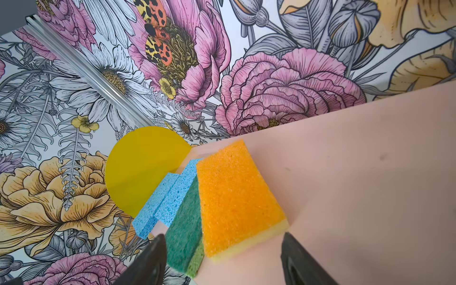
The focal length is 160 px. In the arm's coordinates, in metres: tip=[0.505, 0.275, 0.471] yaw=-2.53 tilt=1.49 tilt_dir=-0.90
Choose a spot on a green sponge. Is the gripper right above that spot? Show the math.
Green sponge: at (184, 234)
Going straight down, the gripper lands at: (266, 275)
Error right in the picture ≈ -0.082 m
Error up in the picture ≈ 0.054 m
Picture right, in the arm's axes = (cos(yaw), sin(yaw)) = (cos(-2.53), sin(-2.53)) = (-0.819, -0.574)
Picture up, in the arm's axes = (-sin(yaw), cos(yaw)) = (0.574, -0.819)
Move = error right × picture right + error up × picture up = -0.082 × (-0.819, -0.574) + 0.054 × (0.574, -0.819) = (0.098, 0.003) m
New position = tip + move = (0.505, 0.275) + (0.098, 0.003) = (0.603, 0.278) m
Length of the move = √(0.098² + 0.003²) = 0.098 m
Lined up (within 0.02 m)? 0.098 ≥ 0.02, so no
